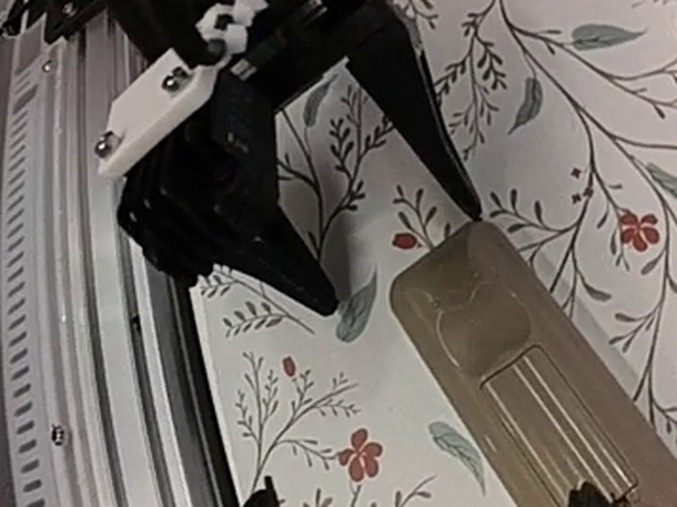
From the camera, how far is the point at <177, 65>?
15.0 centimetres
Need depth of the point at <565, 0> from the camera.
25.8 centimetres
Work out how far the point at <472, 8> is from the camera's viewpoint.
28.1 centimetres
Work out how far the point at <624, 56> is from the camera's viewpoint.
23.6 centimetres
